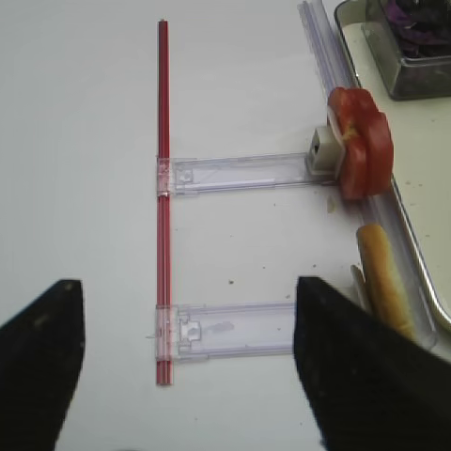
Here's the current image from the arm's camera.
How far ahead of the fingertips is the pale bun, measured along the gripper's pointing direction?
=> about 4.3 in
Should the gripper go up or down in the onboard camera view so it's aimed squarely at the red strip near (x=163, y=366)?
=> down
Which way is the pale bun from the fingertips, left or right, and how far?
=> right by 4.3 in
How far do the fingertips need to slide left or right to match up with the red strip near (x=163, y=366)?
=> left by 0.6 in
Along the approach vector, what's the offset from the TCP to the red strip near (x=163, y=366)?
=> about 6.1 in
